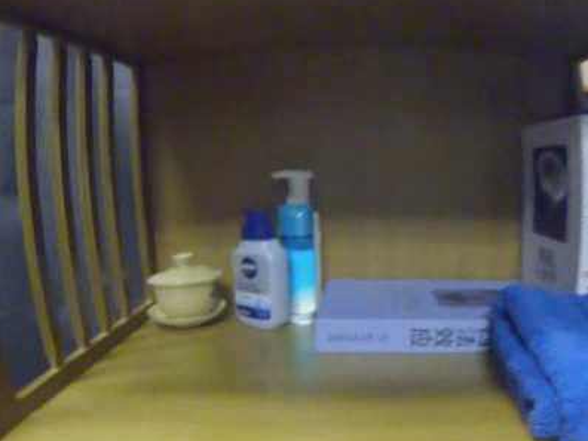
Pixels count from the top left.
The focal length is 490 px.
- Estimate the camera's range to the countertop at (248, 416).
- 11.7 inches.
- Please report the distance between the lens and point (77, 379).
- 14.7 inches.
- how far apart point (284, 30) and point (376, 138)
- 7.1 inches.
- The flat book at (406, 315) and point (376, 138): which of them is farther from the lens?
- Point (376, 138).
- Give me the range from the camera to the small lidded cup at (184, 288).
- 19.2 inches.
- I'd like the distance from the camera to point (101, 305).
- 17.2 inches.
- Please tell me the depth of point (171, 425) as seen from the camera.
- 11.4 inches.
- Please tell me the depth of point (542, 238) as seen from the camera.
- 18.9 inches.
